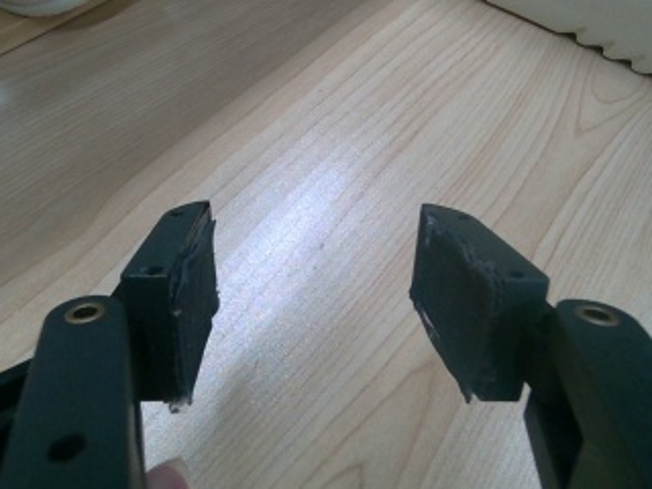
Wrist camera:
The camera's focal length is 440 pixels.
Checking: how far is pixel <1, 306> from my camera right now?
Approximately 13.3 cm.

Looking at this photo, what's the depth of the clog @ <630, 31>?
Approximately 23.6 cm.

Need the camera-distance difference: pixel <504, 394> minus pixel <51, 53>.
Approximately -10.8 cm.

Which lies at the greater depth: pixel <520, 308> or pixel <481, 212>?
Pixel <481, 212>.

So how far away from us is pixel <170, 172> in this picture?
Approximately 17.0 cm.

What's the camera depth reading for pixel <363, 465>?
Approximately 12.8 cm.

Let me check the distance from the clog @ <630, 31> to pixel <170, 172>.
Approximately 23.8 cm.

